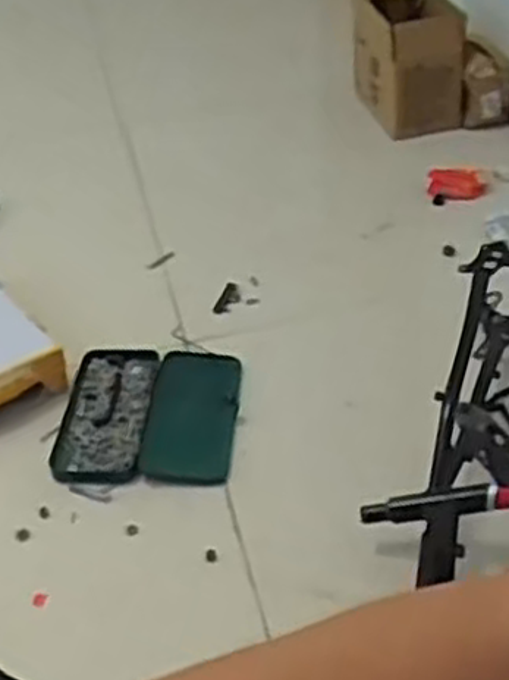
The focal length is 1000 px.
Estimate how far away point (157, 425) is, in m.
1.437
